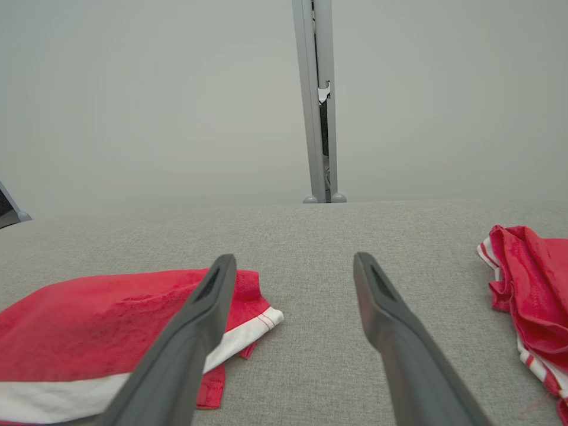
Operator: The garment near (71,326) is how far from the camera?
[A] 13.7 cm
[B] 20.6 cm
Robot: [B]
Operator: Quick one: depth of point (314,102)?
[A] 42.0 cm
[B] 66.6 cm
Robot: [B]
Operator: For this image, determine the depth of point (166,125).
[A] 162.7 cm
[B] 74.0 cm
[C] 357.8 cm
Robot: [B]
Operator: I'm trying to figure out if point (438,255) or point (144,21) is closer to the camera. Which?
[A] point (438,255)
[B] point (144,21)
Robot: [A]
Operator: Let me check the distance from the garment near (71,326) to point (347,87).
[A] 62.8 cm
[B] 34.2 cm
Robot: [A]
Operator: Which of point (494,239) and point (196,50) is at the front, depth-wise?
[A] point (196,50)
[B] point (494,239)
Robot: [B]
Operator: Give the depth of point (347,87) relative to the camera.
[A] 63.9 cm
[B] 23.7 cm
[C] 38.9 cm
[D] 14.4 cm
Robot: [A]
